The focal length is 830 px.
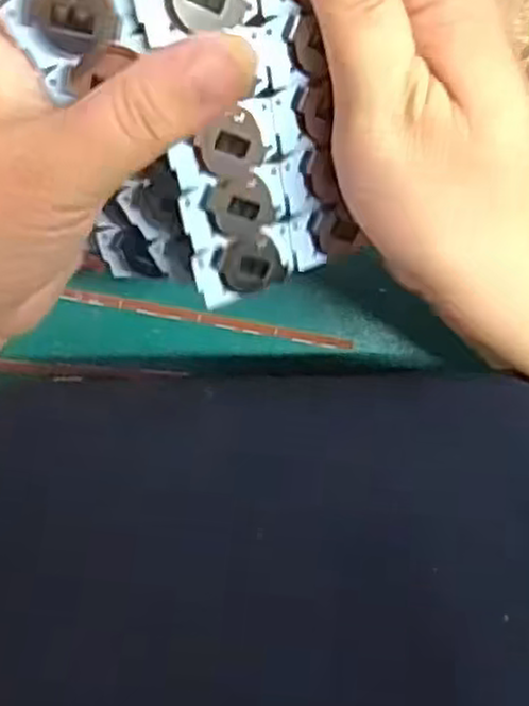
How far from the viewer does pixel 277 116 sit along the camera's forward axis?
21.1cm

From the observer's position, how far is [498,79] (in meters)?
0.188

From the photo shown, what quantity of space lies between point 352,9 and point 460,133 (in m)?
0.038

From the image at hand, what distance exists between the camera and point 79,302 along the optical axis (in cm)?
31.3

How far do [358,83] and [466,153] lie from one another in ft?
0.100

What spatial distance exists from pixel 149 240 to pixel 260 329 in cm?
9.5

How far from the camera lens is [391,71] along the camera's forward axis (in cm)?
18.7

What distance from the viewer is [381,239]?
8.29 inches

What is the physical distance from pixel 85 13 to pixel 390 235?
0.295 ft

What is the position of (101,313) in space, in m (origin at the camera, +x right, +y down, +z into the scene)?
(-0.062, -0.016, 0.314)

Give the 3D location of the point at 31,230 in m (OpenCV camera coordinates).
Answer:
(-0.055, -0.029, 0.194)

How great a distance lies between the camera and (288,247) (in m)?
0.231

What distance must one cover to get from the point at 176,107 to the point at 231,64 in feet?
0.055

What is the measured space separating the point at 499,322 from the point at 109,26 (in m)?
0.119

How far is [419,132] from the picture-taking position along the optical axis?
0.626ft

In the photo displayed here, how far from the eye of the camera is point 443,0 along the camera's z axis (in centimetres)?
19.1

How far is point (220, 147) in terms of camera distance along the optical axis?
0.205 m

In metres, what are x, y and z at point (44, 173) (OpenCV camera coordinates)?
(-0.051, -0.041, 0.189)
